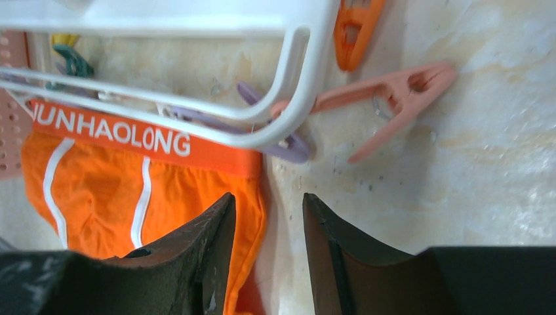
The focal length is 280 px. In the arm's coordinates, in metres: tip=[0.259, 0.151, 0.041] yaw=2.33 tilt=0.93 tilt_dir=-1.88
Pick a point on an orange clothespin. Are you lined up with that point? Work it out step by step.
Orange clothespin: pixel (358, 19)
Going straight down, the gripper lands at: (297, 189)
Gap right in the picture ~ 0.039 m
Gap up in the picture ~ 0.087 m
Picture right, in the arm's axes = (cos(yaw), sin(yaw)) = (cos(2.33), sin(2.33)) = (-0.688, 0.725)
Picture up, in the arm's axes = (-sin(yaw), cos(yaw)) = (-0.725, -0.688)
Move = gap right * picture right + gap up * picture up = 0.039 * (-0.688, 0.725) + 0.087 * (-0.725, -0.688) = (-0.090, -0.032) m
Target = tip + move = (0.259, 0.151) + (-0.090, -0.032) = (0.169, 0.119) m
Distance to move = sqrt((-0.090)**2 + (-0.032)**2) = 0.096 m
Lined up (within 0.02 m)? 0.096 >= 0.02, so no
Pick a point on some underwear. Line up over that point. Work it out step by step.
Underwear: pixel (124, 177)
Going straight down, the gripper lands at: (297, 189)
Gap right in the picture ~ -0.174 m
Gap up in the picture ~ -0.007 m (as if seen from straight overhead; perspective puts the point's pixel above the landing spot)
Picture right, in the arm's axes = (cos(yaw), sin(yaw)) = (cos(2.33), sin(2.33)) = (-0.688, 0.725)
Picture up, in the arm's axes = (-sin(yaw), cos(yaw)) = (-0.725, -0.688)
Move = gap right * picture right + gap up * picture up = -0.174 * (-0.688, 0.725) + (-0.007) * (-0.725, -0.688) = (0.125, -0.121) m
Target = tip + move = (0.259, 0.151) + (0.125, -0.121) = (0.384, 0.030) m
Distance to move = sqrt(0.125**2 + (-0.121)**2) = 0.174 m
Lined up to begin with (within 0.02 m)? 0.174 >= 0.02, so no
